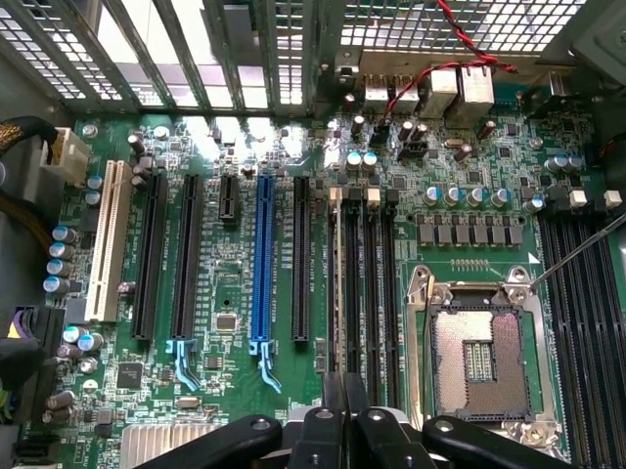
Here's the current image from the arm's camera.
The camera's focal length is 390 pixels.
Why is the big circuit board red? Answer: It isn't red; it's green.
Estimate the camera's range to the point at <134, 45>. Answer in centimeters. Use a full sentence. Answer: The camera sees the point at <134, 45> at a depth of 17.8 cm.
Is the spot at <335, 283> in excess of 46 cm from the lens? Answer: no
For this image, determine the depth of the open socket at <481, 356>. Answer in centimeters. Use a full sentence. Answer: The estimated depth of the open socket at <481, 356> from the camera is 20.4 cm.
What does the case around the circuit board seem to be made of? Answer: Metal
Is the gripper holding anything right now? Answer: It's hard to tell, but its black jaws are close together by a thin upright piece in the memory slots.
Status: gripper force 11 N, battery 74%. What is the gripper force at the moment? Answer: 11 N
